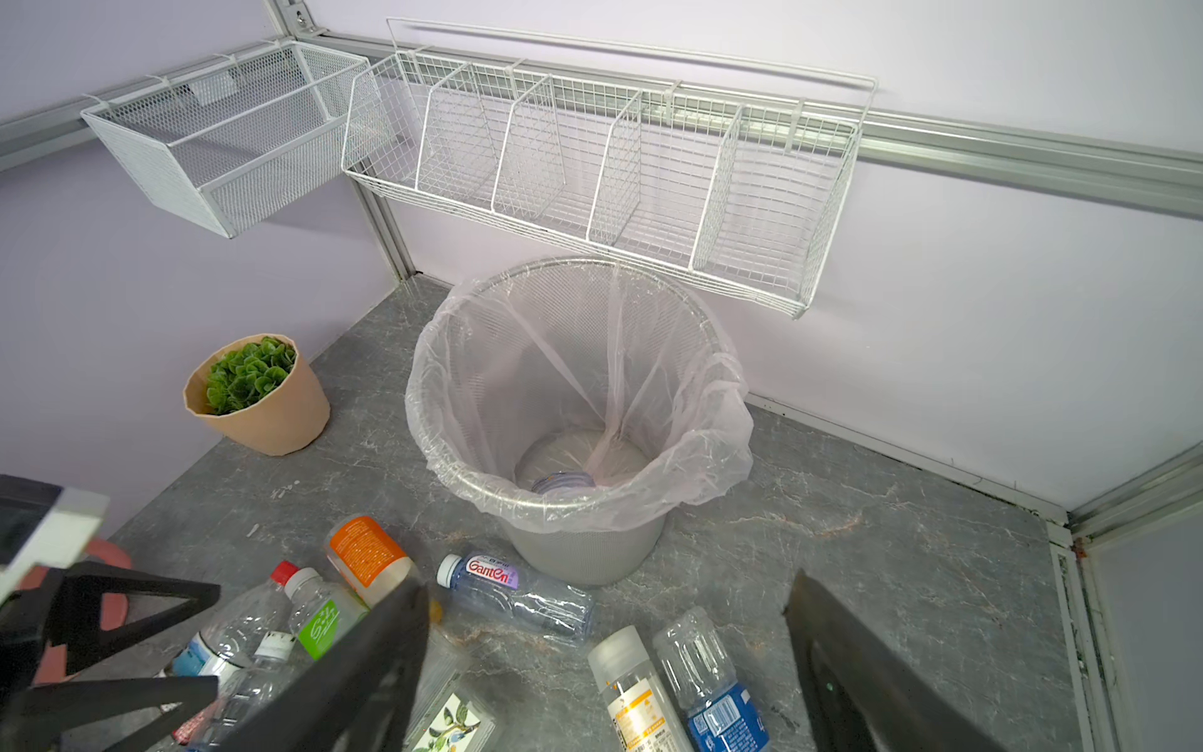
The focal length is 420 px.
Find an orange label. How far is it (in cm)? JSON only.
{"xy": [361, 541], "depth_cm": 48.7}
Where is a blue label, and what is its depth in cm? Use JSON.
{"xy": [724, 727], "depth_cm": 38.1}
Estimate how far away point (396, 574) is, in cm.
47.5
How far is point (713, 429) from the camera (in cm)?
30.7
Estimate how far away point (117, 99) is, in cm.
46.4
